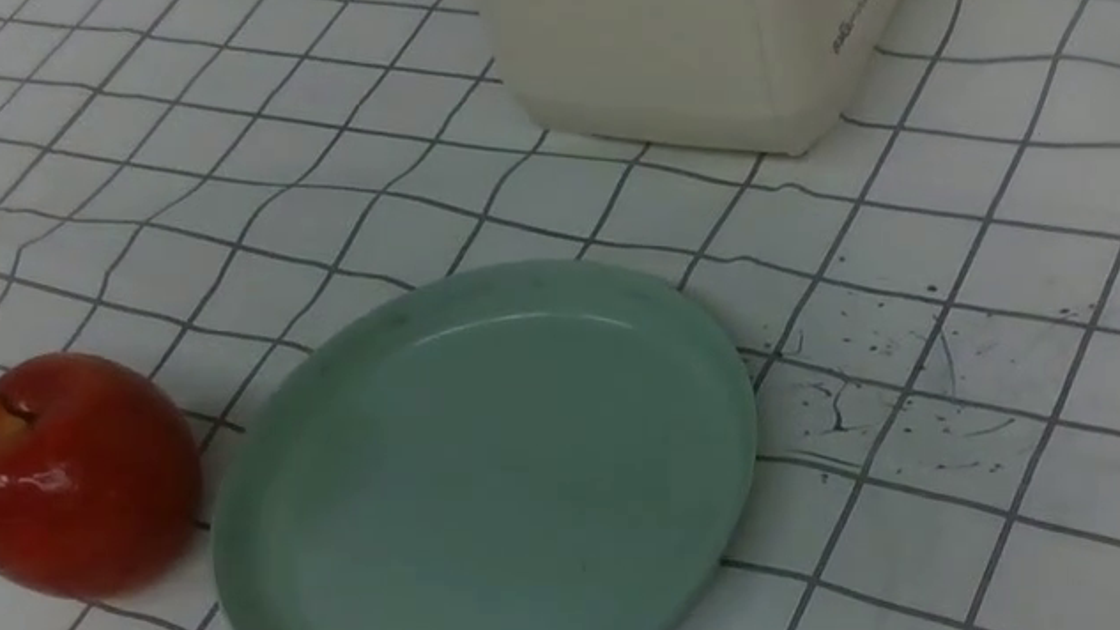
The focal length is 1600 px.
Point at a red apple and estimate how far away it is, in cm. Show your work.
Position in the image: (69, 459)
Edges: (44, 591), (99, 358)
Span in pixels = sqrt((99 - 44)^2 + (591 - 358)^2) = 239 px
True span ≈ 7.9 cm
Distance = focal length * true span / span in pixels = 1600 * 7.9 / 239 = 52.9 cm
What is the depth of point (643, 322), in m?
0.568
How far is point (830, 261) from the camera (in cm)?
56.8
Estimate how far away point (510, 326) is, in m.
0.587
